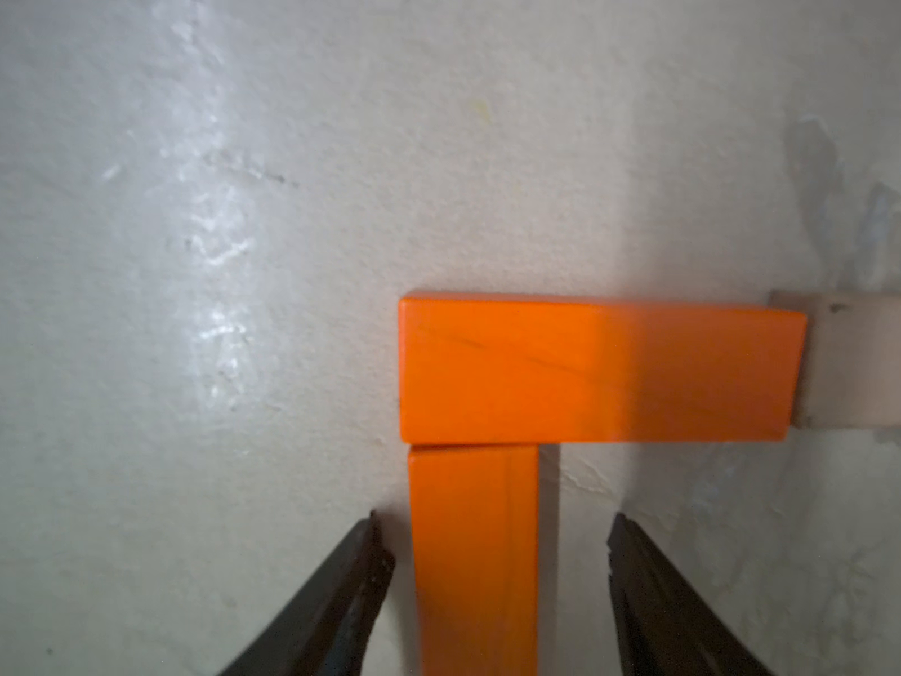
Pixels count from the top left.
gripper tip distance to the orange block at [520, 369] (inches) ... 1.8
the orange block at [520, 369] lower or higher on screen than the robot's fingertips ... higher
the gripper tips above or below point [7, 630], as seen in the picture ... above
